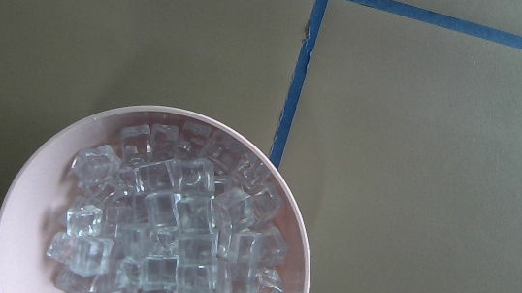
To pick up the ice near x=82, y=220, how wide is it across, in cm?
That'd be about 2.3 centimetres.

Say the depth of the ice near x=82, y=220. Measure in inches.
It's 12.5 inches away.

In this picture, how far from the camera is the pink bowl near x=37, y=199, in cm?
It's 31.0 centimetres away.

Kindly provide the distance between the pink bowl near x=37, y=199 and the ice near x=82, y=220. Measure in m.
roughly 0.034 metres

